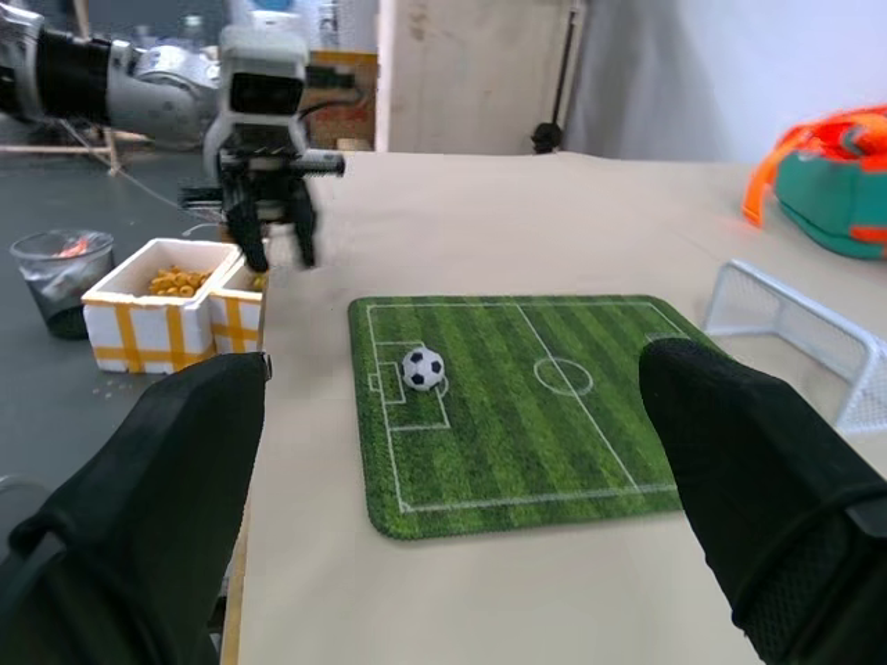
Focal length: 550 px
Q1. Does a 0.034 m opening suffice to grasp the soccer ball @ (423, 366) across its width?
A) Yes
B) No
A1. A

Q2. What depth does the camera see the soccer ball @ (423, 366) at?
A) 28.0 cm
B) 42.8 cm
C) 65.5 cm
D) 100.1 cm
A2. A

